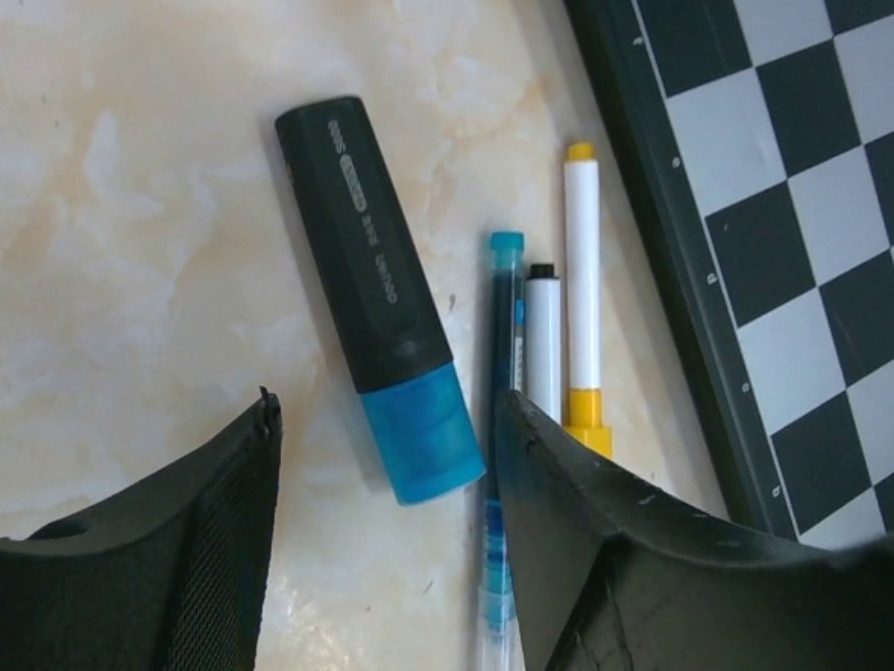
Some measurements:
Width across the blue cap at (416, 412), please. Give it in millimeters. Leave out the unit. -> 25
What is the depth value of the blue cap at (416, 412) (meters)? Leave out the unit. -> 0.166
